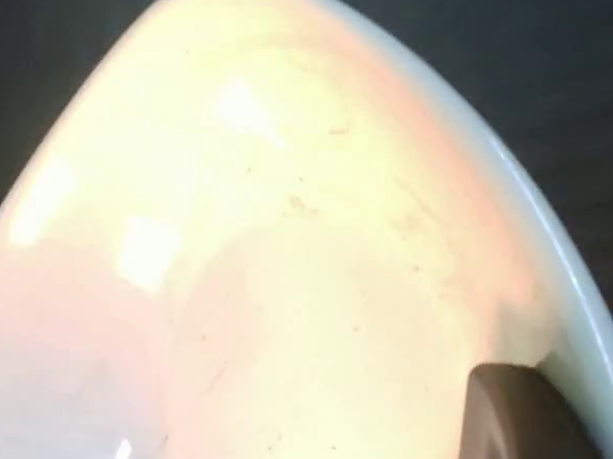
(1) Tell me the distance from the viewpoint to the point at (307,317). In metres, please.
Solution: 0.160 m
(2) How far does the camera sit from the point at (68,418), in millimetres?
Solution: 178 mm
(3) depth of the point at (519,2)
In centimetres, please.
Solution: 23.7 cm
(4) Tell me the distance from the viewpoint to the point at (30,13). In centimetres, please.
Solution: 23.6 cm
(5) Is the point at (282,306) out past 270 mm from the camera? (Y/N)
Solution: N
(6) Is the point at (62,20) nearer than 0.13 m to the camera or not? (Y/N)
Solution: N
